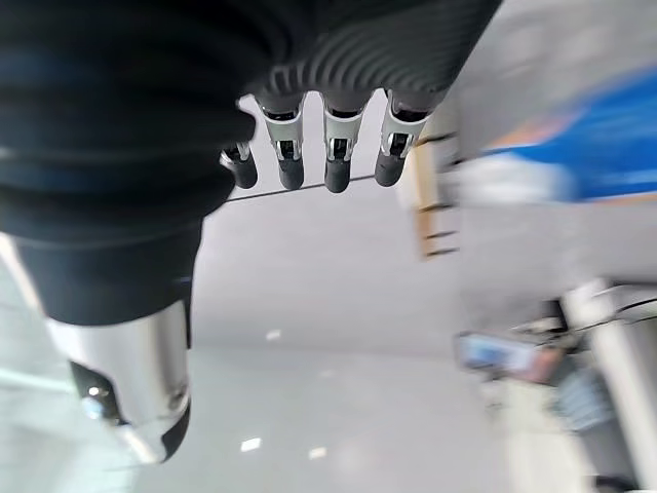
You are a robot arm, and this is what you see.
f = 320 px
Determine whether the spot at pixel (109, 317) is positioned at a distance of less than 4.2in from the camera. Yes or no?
yes
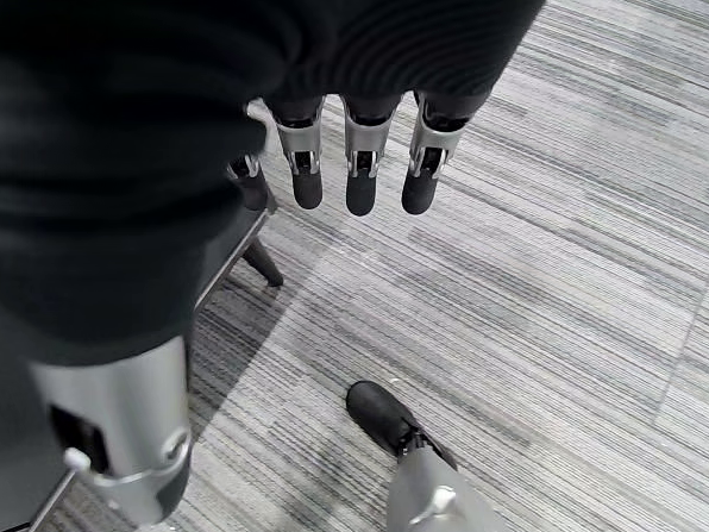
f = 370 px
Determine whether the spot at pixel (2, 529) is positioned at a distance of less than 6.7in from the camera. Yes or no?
no
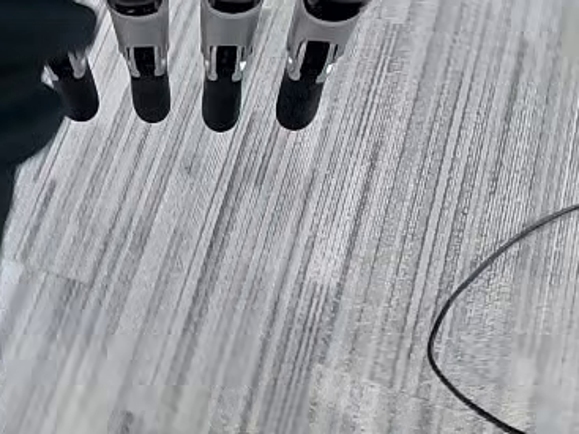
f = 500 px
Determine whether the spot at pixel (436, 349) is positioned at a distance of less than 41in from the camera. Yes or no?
yes
